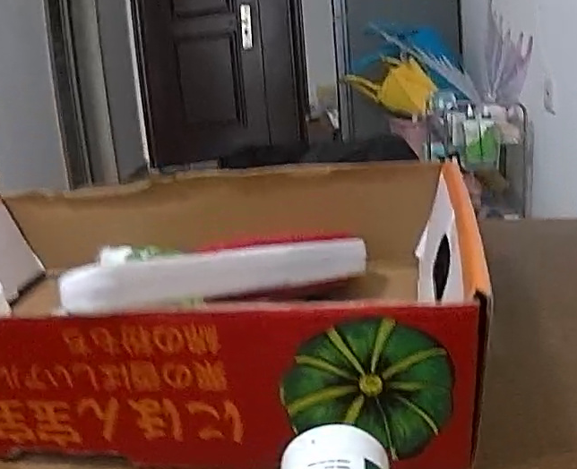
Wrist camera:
I want the one farther from the camera, the red box located at (118, 382) or pixel (38, 13).
pixel (38, 13)
I want the one farther from the camera, pixel (399, 157) or pixel (397, 182).
pixel (399, 157)
I want the one farther from the camera, pixel (21, 11) or pixel (235, 464).
pixel (21, 11)
I want the one farther from the camera, pixel (44, 144) or pixel (87, 184).
pixel (87, 184)
